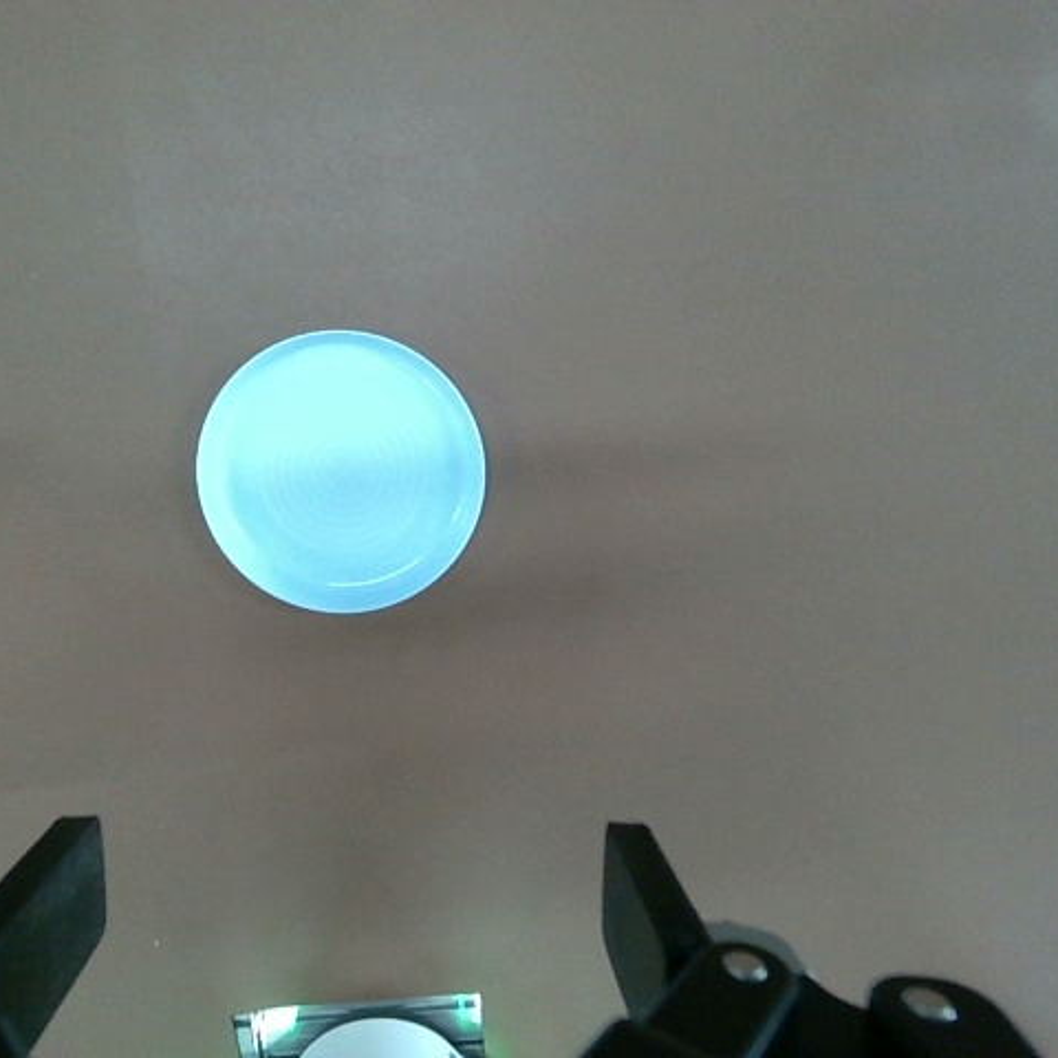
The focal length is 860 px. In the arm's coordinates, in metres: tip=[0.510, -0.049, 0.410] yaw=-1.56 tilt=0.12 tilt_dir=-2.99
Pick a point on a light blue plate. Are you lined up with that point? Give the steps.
Light blue plate: pixel (338, 468)
Spot straight below the gripper: (386, 481)
Offset right in the image ≈ -0.031 m
Offset up in the image ≈ 0.009 m
Image right, in the arm's axes = (cos(yaw), sin(yaw)) = (cos(-1.56), sin(-1.56)) = (0.011, -1.000)
Image up, in the arm's axes = (-sin(yaw), cos(yaw)) = (1.000, 0.011)
Move = offset right × image right + offset up × image up = -0.031 × (0.011, -1.000) + 0.009 × (1.000, 0.011) = (0.009, 0.031) m
New position = tip + move = (0.510, -0.049) + (0.009, 0.031) = (0.519, -0.018) m
Length of the move = √(0.009² + 0.031²) = 0.032 m
Lined up (within 0.02 m)? 0.032 ≥ 0.02, so no
